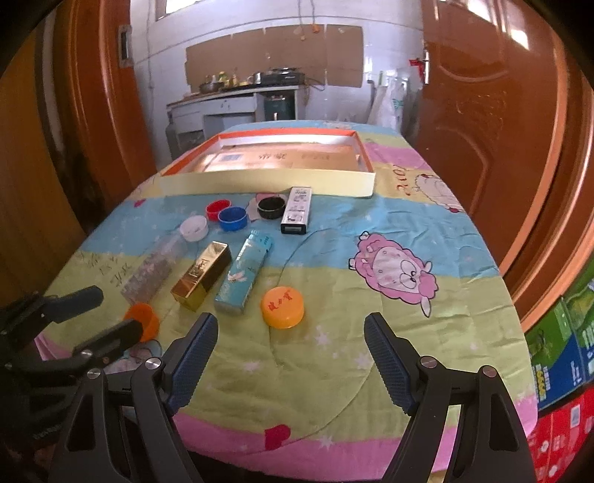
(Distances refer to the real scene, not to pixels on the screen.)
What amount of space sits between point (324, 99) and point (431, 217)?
2037mm

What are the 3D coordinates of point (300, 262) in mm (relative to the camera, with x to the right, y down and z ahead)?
(7, 6, 191)

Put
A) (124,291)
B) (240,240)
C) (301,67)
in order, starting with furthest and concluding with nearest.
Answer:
(301,67) → (240,240) → (124,291)

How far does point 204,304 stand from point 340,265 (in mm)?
113

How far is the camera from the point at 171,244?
194 millimetres

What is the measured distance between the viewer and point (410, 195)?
10.66 inches

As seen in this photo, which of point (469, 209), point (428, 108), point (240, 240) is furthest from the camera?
point (428, 108)

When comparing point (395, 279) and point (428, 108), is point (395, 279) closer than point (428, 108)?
Yes

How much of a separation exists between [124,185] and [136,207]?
97mm

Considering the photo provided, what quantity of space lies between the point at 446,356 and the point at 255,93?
1874 mm

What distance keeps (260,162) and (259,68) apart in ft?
6.788

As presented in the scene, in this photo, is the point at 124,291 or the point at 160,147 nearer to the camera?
the point at 124,291

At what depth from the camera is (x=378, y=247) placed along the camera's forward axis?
0.200 metres

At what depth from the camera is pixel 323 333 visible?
14.3 centimetres

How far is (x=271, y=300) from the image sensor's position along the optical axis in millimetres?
151

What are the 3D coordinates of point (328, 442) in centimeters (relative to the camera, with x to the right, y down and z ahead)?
(1.9, 10.2, 9.2)

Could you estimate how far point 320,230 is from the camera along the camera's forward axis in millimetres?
220

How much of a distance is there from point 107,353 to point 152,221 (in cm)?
20.7

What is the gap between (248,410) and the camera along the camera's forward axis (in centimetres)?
10.7

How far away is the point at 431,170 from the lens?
35.0cm

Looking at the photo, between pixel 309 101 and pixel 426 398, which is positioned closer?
pixel 426 398

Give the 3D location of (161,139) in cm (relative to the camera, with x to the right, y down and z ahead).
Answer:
(-163.0, -142.2, 223.5)

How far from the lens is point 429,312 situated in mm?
147
